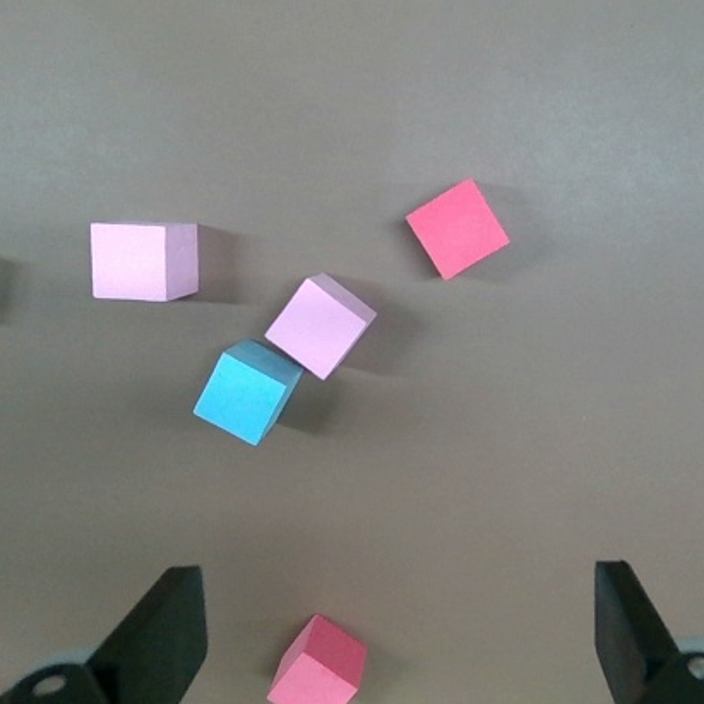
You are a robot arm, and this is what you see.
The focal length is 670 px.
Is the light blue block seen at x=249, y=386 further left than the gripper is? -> yes
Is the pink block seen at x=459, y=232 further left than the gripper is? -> no
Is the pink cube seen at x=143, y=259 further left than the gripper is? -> yes
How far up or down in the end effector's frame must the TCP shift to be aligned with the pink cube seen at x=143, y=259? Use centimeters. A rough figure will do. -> up by 7 cm
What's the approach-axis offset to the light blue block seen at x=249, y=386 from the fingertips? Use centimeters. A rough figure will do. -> approximately 37 cm
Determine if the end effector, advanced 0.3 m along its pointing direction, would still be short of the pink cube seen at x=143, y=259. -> yes
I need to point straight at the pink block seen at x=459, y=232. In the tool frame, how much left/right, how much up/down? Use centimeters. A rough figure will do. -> right by 2 cm, up by 9 cm
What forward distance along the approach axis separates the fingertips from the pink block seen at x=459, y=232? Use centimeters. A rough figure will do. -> approximately 36 cm
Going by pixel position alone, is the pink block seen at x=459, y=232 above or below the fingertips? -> above
